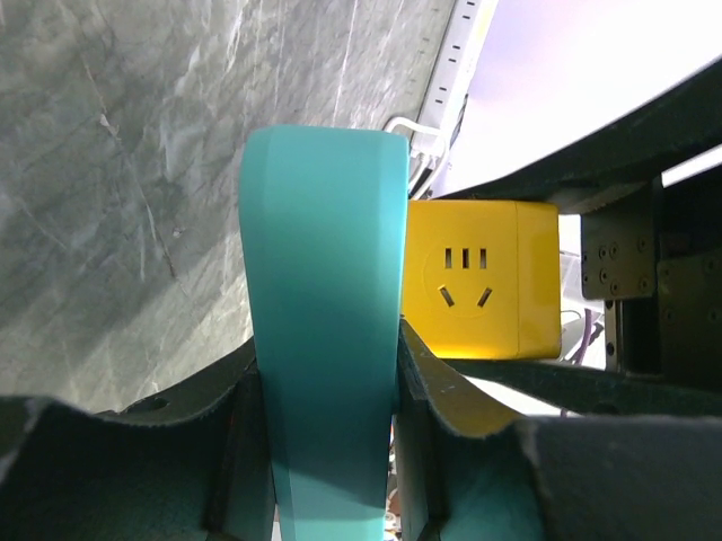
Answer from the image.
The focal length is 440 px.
What's the difference between how far the surface at <194, 231> is and how far the surface at <309, 440> is from the camera in meters? Tell me briefly.
=> Around 0.085 m deeper.
Could you estimate how far the surface at <346, 405> is from the camera in meters? Tell me briefly.
=> It's about 0.098 m away.
The surface at <255, 298> is how far from the camera in meters? Tell me briefly.
=> 0.085 m, roughly.
How far do you reckon the surface at <423, 366> is from the surface at <309, 440> in meters? Tell me briefly.
=> Roughly 0.032 m.
camera to the surface at <590, 212> distance pls
(Unit: meters) Tell me briefly.
=> The surface at <590, 212> sits about 0.195 m away.
what depth is the surface at <648, 91> at
(Unit: meters) Tell me briefly.
=> Close to 0.611 m.
